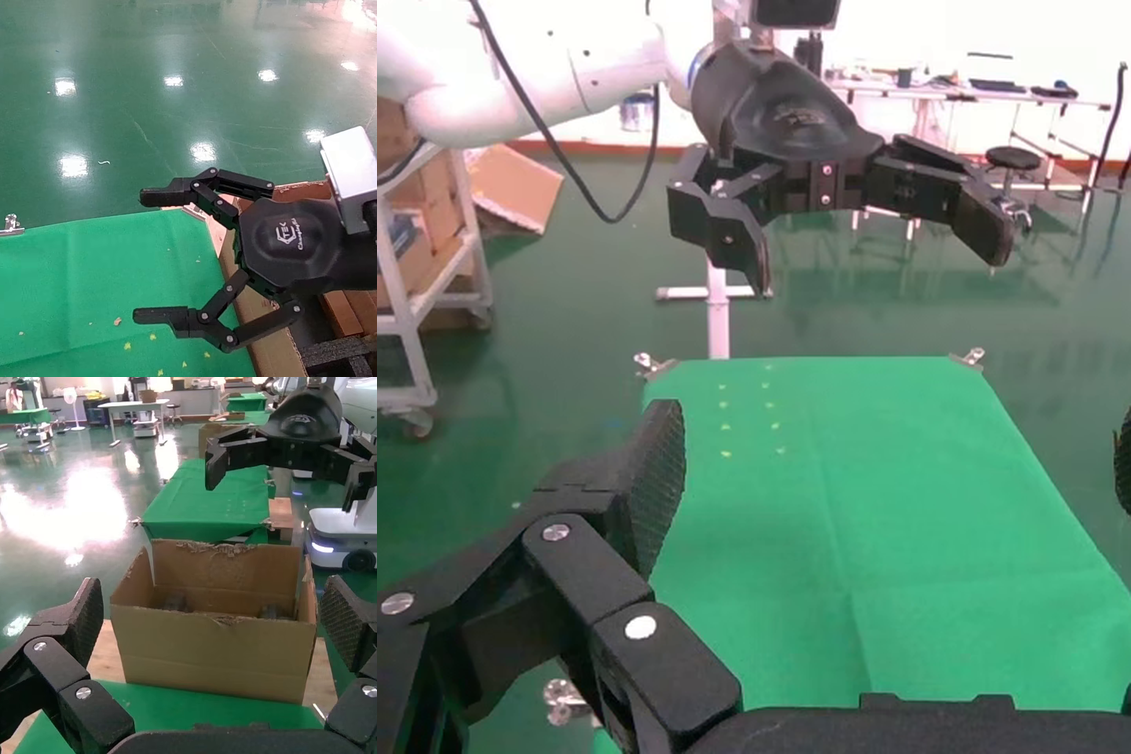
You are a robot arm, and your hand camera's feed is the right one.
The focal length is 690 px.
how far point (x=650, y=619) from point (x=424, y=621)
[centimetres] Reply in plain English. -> Somewhere around 2.8 centimeters.
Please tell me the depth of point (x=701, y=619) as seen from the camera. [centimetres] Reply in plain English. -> Point (x=701, y=619) sits about 70.2 centimeters away.
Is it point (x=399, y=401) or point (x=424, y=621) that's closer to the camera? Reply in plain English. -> Pretty sure it's point (x=424, y=621).
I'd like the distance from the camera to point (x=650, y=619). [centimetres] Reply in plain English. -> 8.6 centimeters.
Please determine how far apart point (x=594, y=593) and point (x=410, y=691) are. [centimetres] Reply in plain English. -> About 2.1 centimeters, straight-line.
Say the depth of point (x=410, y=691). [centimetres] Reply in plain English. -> I'd estimate 7.9 centimeters.
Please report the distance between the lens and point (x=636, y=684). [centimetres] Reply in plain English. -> It's 7.7 centimeters away.
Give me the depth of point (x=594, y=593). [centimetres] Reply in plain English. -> Depth: 9.2 centimeters.
